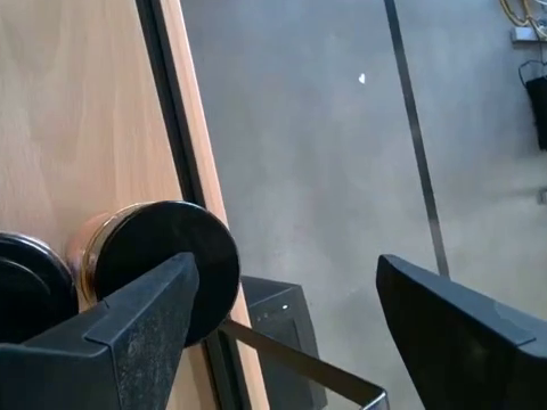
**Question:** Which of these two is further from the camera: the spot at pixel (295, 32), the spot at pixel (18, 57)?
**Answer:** the spot at pixel (295, 32)

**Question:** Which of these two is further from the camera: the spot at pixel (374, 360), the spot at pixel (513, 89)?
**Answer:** the spot at pixel (513, 89)

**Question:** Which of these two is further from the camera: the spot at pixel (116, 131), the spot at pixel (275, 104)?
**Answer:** the spot at pixel (275, 104)

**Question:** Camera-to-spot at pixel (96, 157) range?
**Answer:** 0.19 m

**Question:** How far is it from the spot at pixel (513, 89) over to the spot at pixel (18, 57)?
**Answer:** 2.67 m

